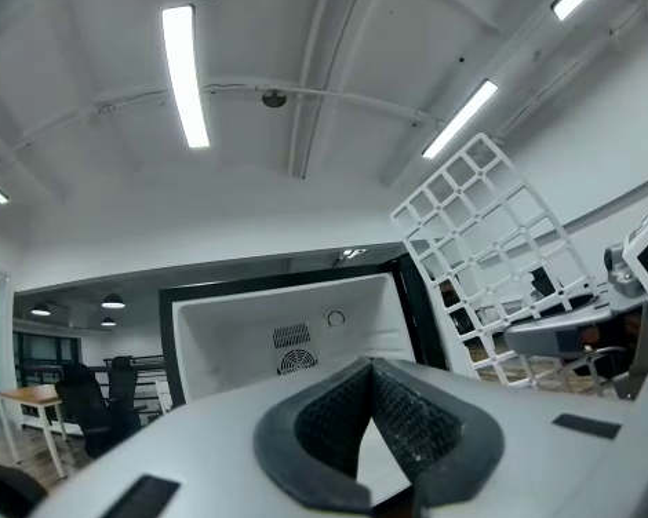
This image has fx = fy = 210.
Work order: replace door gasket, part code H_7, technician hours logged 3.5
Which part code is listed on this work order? Part code H_7
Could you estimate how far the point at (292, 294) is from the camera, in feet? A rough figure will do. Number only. 1
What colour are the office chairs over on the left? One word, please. Black
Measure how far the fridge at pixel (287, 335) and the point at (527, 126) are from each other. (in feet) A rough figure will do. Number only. 13
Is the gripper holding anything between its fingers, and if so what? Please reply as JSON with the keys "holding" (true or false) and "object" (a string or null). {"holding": false, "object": null}
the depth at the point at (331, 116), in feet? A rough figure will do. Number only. 7
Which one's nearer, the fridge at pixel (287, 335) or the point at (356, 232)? fridge at pixel (287, 335)
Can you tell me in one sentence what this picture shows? A wrist-camera view past a dark two-fingered gripper shows an open white box-like appliance, a tilted white lattice rack to the right, and an office with desks and chairs under bright ceiling lights.
